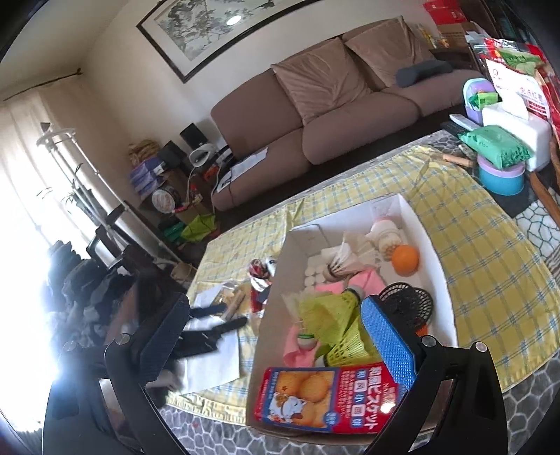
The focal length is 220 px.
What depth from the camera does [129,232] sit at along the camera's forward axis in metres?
1.481

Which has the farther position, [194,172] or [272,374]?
[194,172]

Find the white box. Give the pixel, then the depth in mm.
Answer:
(427, 262), 203 mm

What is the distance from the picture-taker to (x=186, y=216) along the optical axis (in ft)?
4.780

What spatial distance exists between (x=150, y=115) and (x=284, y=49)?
133.3 centimetres

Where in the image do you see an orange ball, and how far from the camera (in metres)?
(405, 259), 0.241 metres

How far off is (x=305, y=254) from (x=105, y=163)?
6.544ft

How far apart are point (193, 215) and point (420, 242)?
4.706 ft

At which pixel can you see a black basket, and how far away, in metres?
(410, 300), 0.196 metres

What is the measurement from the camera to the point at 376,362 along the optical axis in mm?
152

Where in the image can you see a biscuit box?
(325,399)

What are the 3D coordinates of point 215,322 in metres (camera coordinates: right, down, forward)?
(-0.122, 0.185, 0.403)

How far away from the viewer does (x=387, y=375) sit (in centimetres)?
12.7

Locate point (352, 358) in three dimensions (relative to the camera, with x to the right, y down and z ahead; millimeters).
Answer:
(77, 124, 176)

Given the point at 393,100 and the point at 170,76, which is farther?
the point at 170,76

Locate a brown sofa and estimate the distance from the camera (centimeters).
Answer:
[356, 131], 86.9 centimeters

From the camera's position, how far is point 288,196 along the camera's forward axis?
1.104m

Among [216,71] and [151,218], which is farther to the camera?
[151,218]

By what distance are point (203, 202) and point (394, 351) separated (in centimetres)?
138.9

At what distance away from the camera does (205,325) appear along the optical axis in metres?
0.408

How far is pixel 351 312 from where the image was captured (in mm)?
211

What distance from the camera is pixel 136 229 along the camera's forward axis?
1.545m
